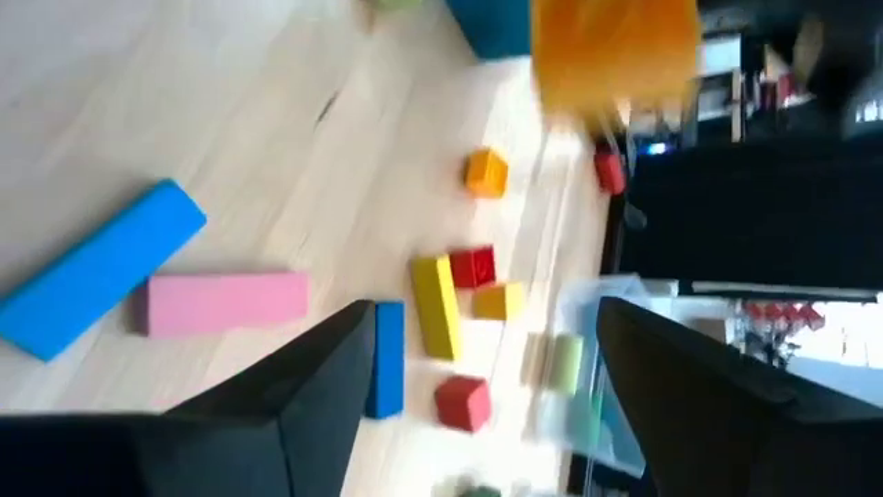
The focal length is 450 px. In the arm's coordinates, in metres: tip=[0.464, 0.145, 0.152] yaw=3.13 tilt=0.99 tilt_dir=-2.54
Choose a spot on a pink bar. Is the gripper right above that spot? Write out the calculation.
Pink bar: at (228, 301)
Spot straight below the gripper: (216, 317)
Error right in the image ≈ 0.005 m
Error up in the image ≈ 0.007 m
Image right, in the arm's axes = (cos(yaw), sin(yaw)) = (cos(3.13), sin(3.13)) = (-1.000, 0.012)
Image up, in the arm's axes = (-sin(yaw), cos(yaw)) = (-0.012, -1.000)
Move = error right * image right + error up * image up = 0.005 * (-1.000, 0.012) + 0.007 * (-0.012, -1.000) = (-0.005, -0.007) m
Goal = tip + move = (0.464, 0.145) + (-0.005, -0.007) = (0.459, 0.138) m
Length of the move = sqrt((-0.005)^2 + (-0.007)^2) = 0.009 m
Lined up (within 0.02 m)? 0.009 < 0.02, so yes
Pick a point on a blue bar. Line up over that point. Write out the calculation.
Blue bar: at (97, 265)
Spot straight below the gripper: (216, 317)
Error right in the image ≈ -0.045 m
Error up in the image ≈ 0.018 m
Image right, in the arm's axes = (cos(yaw), sin(yaw)) = (cos(3.13), sin(3.13)) = (-1.000, 0.012)
Image up, in the arm's axes = (-sin(yaw), cos(yaw)) = (-0.012, -1.000)
Move = error right * image right + error up * image up = -0.045 * (-1.000, 0.012) + 0.018 * (-0.012, -1.000) = (0.045, -0.019) m
Goal = tip + move = (0.464, 0.145) + (0.045, -0.019) = (0.509, 0.126) m
Length of the move = sqrt(0.045^2 + (-0.019)^2) = 0.049 m
Lined up to begin with (within 0.02 m)? 0.049 >= 0.02, so no
